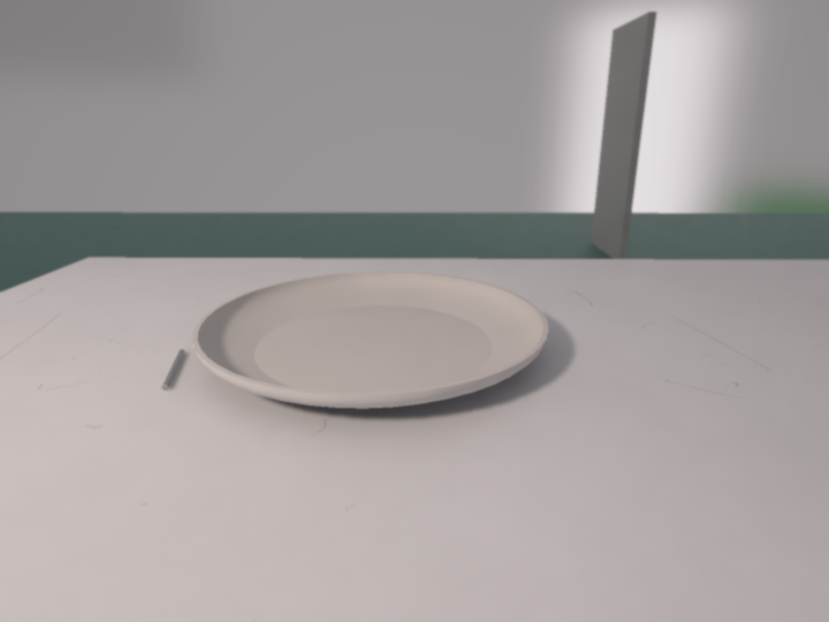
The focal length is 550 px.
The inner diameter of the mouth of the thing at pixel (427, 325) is 18.2cm.
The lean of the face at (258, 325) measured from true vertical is 73 deg.
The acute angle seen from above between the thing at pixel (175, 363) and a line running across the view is 78 deg.
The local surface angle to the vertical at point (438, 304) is 74 deg.
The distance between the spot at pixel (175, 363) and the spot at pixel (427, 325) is 14.1cm.
